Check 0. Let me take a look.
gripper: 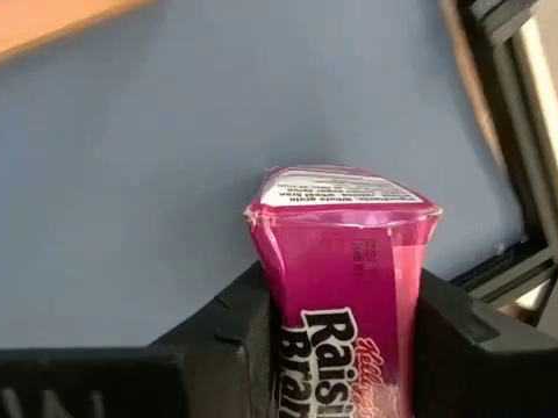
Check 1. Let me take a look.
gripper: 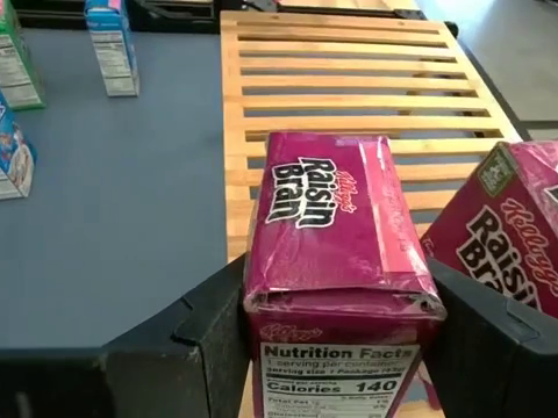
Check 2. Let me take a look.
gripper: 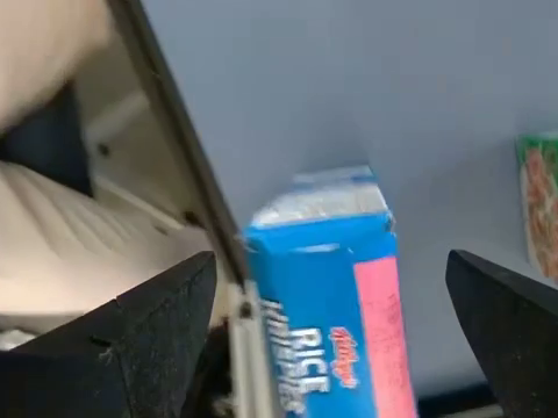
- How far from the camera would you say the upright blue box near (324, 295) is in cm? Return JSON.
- {"result_cm": 10.9}
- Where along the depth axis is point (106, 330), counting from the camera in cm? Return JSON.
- {"result_cm": 6.5}
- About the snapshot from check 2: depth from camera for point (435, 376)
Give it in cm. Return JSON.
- {"result_cm": 23.1}
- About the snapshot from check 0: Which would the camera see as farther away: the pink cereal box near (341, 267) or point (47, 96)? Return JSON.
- {"result": "point (47, 96)"}
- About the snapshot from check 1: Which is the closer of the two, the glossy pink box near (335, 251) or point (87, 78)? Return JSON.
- {"result": "glossy pink box near (335, 251)"}
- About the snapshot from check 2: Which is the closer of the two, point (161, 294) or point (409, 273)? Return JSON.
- {"result": "point (161, 294)"}
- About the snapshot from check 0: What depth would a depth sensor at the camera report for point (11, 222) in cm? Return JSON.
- {"result_cm": 18.2}
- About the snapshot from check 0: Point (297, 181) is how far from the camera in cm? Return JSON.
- {"result_cm": 9.9}
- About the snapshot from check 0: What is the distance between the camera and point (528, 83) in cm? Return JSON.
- {"result_cm": 20.0}
